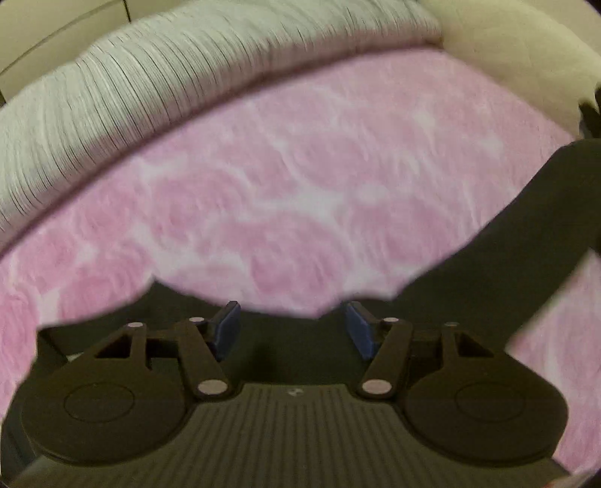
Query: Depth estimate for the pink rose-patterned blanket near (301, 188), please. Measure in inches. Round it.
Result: 13 in or so.
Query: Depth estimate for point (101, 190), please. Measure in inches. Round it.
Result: 13 in or so.
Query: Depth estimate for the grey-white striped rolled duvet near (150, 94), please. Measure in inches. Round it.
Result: 13 in or so.
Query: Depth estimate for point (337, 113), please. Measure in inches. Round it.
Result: 16 in or so.
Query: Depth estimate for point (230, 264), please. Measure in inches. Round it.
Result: 11 in or so.
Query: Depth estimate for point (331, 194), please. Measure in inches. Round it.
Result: 12 in or so.
